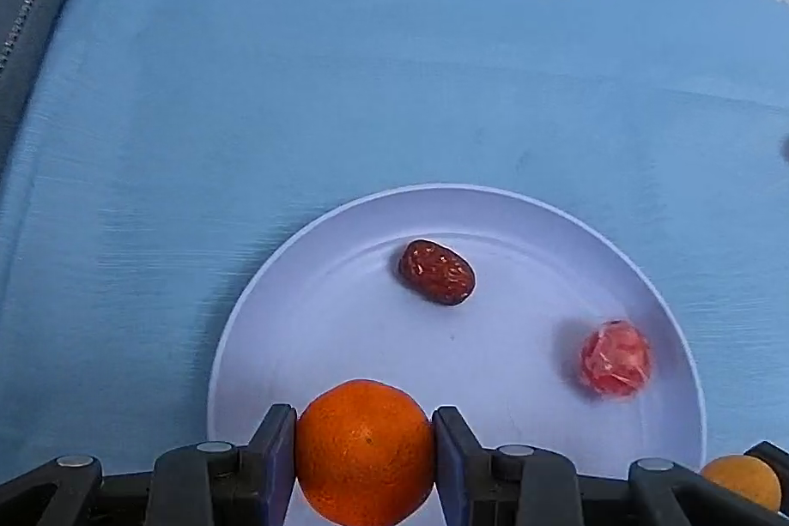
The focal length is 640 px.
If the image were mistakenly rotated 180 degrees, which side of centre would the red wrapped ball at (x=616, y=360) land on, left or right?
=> left
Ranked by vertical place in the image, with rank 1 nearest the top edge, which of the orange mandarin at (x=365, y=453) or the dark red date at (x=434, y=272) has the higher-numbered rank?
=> the orange mandarin
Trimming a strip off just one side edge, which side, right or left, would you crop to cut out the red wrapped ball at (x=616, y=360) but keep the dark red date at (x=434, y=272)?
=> right
